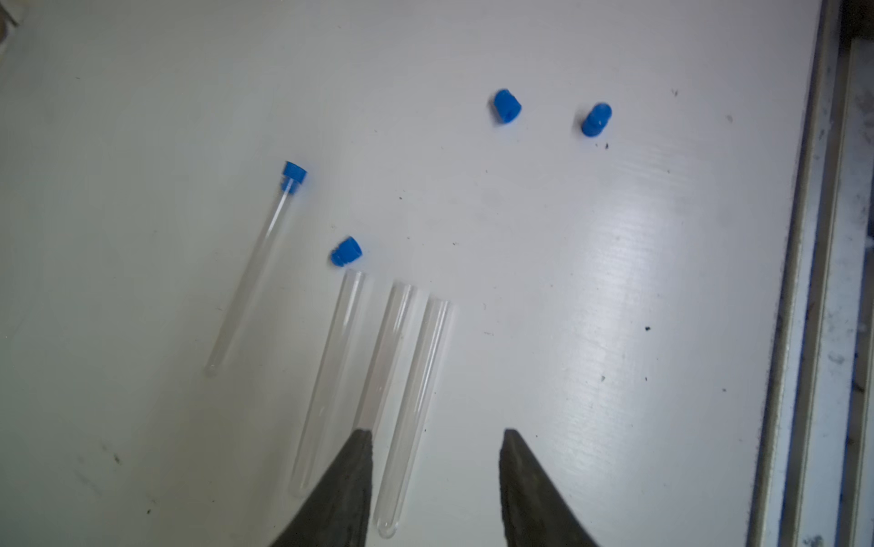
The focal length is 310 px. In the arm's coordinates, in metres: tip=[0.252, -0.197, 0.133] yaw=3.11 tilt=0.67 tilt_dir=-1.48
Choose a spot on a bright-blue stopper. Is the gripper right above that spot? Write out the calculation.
Bright-blue stopper: pixel (295, 173)
Going straight down, the gripper lands at: (454, 386)
Gap right in the picture ≈ -0.122 m
Gap up in the picture ≈ 0.150 m
Picture right, in the arm's axes = (cos(yaw), sin(yaw)) = (cos(3.11), sin(3.11)) = (-1.000, 0.032)
Picture up, in the arm's axes = (-sin(yaw), cos(yaw)) = (-0.032, -1.000)
Move = gap right × picture right + gap up × picture up = -0.122 × (-1.000, 0.032) + 0.150 × (-0.032, -1.000) = (0.117, -0.154) m
New position = tip + move = (0.252, -0.197) + (0.117, -0.154) = (0.369, -0.351) m
Length of the move = √(0.117² + (-0.154)²) = 0.193 m
Lined up (within 0.02 m)? 0.193 ≥ 0.02, so no
